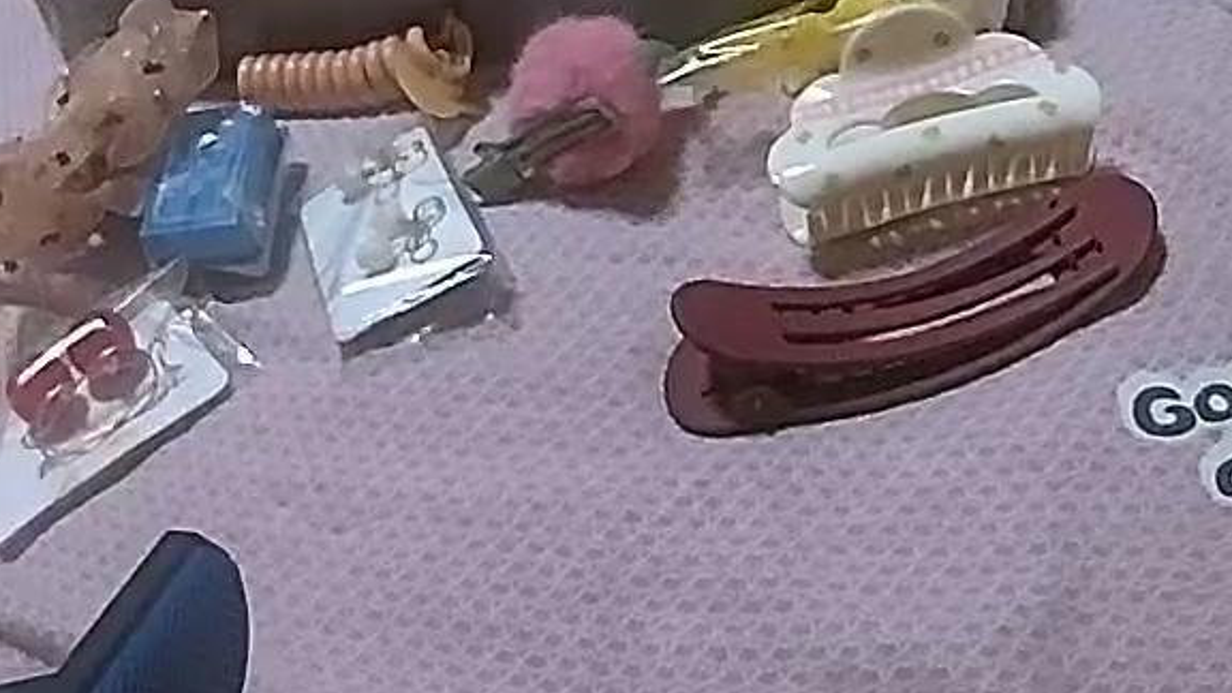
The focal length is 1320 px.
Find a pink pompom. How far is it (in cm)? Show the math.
Pixel: (578, 65)
Endpoints: (561, 17), (602, 183)
Apparent size = √((602 − 561)² + (183 − 17)²) = 171 px
True size ≈ 4.0 cm
Depth = focal length × true size ÷ apparent size = 1320 × 4.0 ÷ 171 = 30.9 cm
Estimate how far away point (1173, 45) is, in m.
0.326
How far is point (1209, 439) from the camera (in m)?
0.243
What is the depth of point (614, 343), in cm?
28.0
